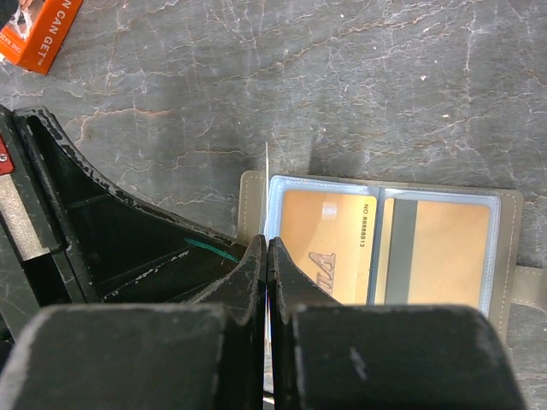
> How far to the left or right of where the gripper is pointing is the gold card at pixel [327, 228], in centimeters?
Approximately 4 centimeters to the right.
